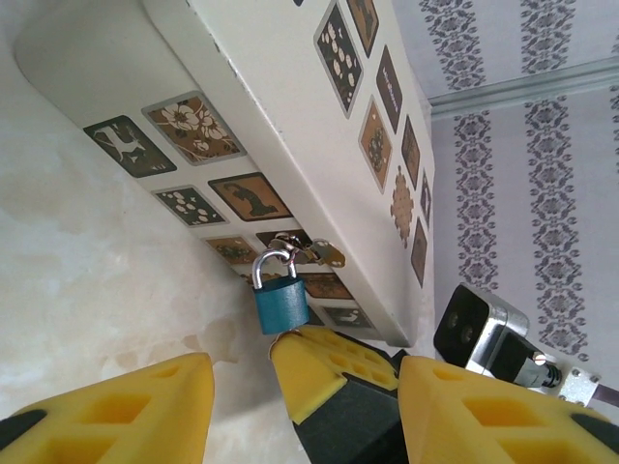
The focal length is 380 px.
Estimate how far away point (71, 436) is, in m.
0.058
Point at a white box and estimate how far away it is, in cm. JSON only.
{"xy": [269, 97], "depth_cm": 11.8}
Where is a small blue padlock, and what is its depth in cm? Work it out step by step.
Position in the image: (280, 297)
Edge pixels: (254, 294), (304, 284)
Apparent size = sqrt((304 - 254)^2 + (294 - 284)^2) = 51 px
Actual size: about 2.5 cm
Depth = focal length * actual size / apparent size = 380 * 2.5 / 51 = 18.6 cm
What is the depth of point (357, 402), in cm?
17.6
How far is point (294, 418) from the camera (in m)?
0.178
